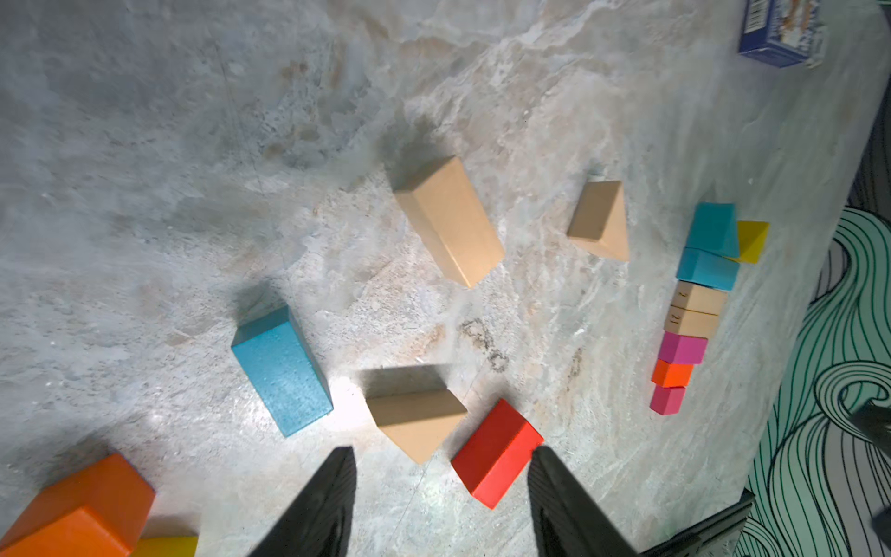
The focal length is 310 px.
Question: If a cord tied at the lens exactly reached the red block at [493, 457], would it be too short for the teal block at [270, 351]?
Answer: no

Question: From the camera's view, the red block at [493, 457] is on which side of the teal block at [270, 351]: left or right?
Answer: right

Question: If the robot exchanged the positions of the red block at [493, 457] and the teal block at [270, 351], would the teal block at [270, 351] appear on the left or right of the red block at [493, 457]?
Answer: right

Question: Would `dist(the red block at [493, 457]) < dist(the teal block at [270, 351])` evaluate to true, with dist measured from the camera?
Answer: no

